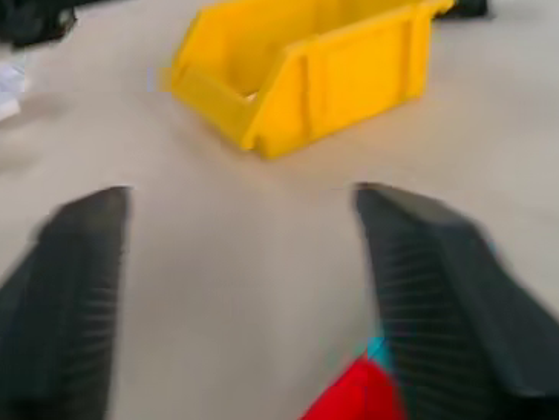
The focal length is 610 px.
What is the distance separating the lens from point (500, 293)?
7.2cm

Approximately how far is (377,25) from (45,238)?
364 millimetres

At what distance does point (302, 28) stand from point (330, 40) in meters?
0.146

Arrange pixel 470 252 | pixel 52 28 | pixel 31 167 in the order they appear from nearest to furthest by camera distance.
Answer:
1. pixel 470 252
2. pixel 52 28
3. pixel 31 167

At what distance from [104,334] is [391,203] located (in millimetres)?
44

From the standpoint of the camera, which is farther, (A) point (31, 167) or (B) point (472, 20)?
(B) point (472, 20)

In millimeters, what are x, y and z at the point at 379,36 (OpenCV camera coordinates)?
(67, -119, 413)

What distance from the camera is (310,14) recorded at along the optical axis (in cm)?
51.7

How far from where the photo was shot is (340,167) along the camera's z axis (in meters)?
0.410

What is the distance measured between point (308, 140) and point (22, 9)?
213 mm

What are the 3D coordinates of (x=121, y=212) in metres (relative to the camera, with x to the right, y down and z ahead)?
(-0.024, 0.000, 0.092)

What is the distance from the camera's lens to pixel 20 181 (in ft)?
1.360

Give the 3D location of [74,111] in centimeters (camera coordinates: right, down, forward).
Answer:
(-17.7, -8.5, 50.1)

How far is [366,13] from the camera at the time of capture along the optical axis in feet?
1.674

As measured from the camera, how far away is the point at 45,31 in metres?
0.301

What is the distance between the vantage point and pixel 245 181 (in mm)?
400

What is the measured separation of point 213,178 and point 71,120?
16.2cm

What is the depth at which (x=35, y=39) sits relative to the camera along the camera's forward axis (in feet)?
0.991

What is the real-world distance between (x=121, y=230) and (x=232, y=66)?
0.421 meters

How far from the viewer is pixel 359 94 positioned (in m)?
0.430

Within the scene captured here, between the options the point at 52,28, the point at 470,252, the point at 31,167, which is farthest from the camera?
the point at 31,167

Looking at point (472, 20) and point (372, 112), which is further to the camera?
point (472, 20)
